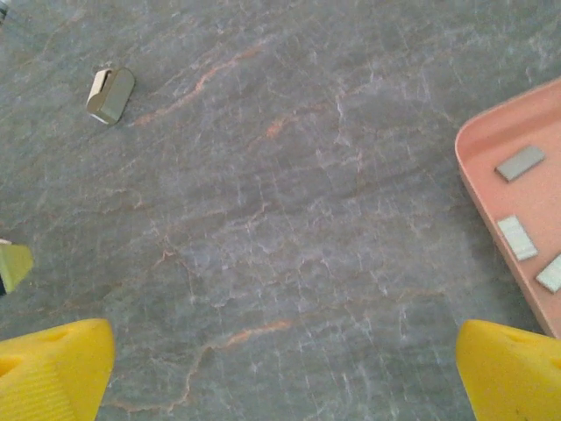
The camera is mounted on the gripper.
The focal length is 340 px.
**Question:** How far forward, along the gripper's axis, is the beige stapler from the tips of the jaws? Reply in plain English.
**Answer:** Roughly 13.2 inches ahead of the tips.

**Question:** Before grasping the beige stapler, does the gripper need to go left?
**Answer:** Yes.

